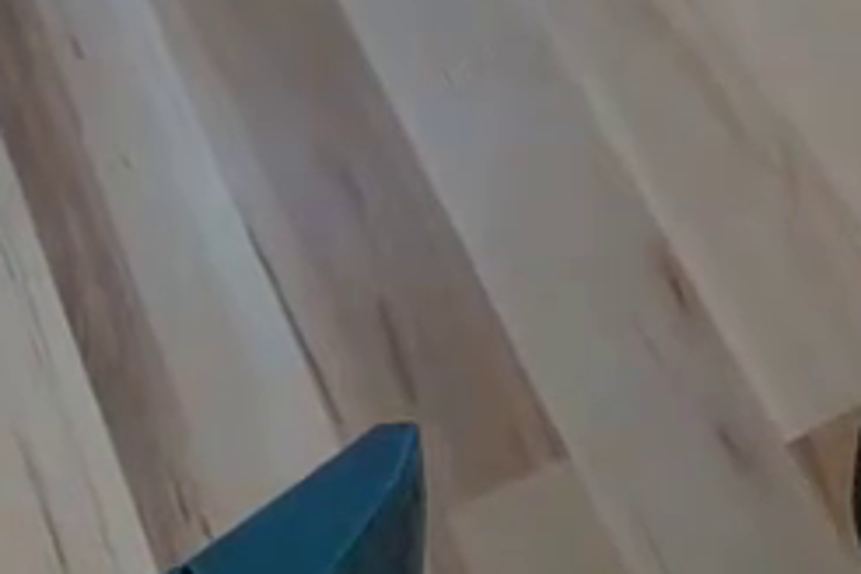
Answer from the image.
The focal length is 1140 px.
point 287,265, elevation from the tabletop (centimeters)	0
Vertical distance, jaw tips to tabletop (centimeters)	14
